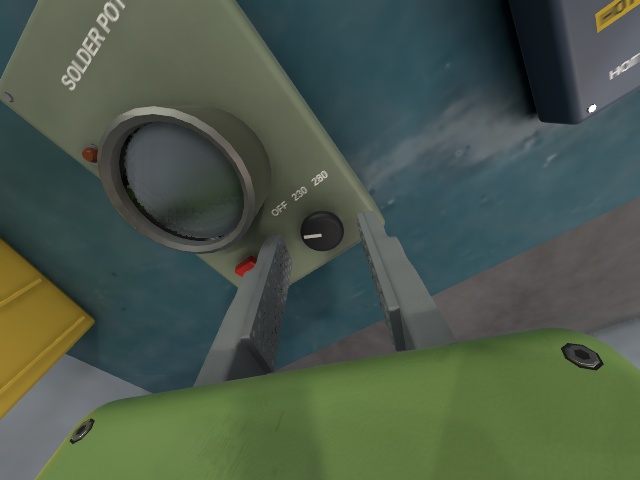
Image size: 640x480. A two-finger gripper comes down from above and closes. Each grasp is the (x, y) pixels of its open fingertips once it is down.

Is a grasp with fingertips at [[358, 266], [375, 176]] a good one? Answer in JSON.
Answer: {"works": false, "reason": "misses"}

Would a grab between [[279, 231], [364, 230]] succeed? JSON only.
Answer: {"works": true}

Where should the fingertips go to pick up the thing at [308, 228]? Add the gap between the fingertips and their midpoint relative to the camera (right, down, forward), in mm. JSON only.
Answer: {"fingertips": [[286, 223], [357, 222]], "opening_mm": 48, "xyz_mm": [1, -11, 154]}

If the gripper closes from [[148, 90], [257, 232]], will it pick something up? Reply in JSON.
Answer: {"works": true}

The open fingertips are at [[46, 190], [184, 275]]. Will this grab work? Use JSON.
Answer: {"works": false, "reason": "misses"}

